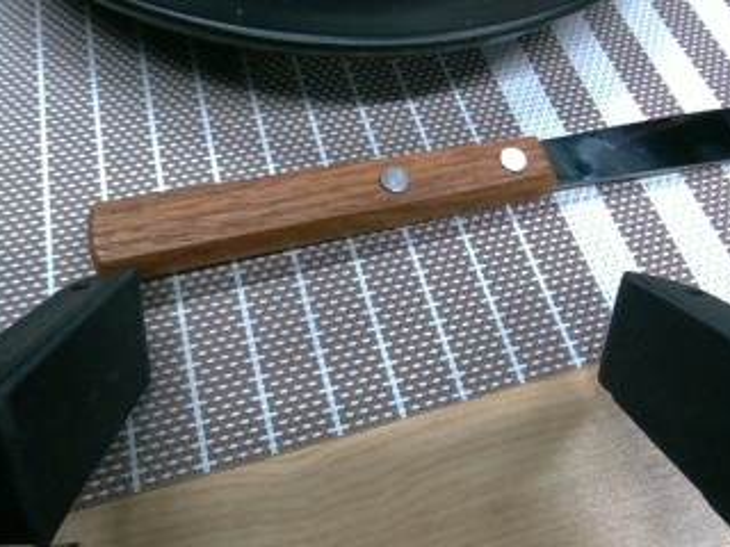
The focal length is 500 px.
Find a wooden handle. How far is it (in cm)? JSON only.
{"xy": [185, 229], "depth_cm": 9.8}
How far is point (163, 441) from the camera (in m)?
0.09
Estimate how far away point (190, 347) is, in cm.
10.0
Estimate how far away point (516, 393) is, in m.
0.10
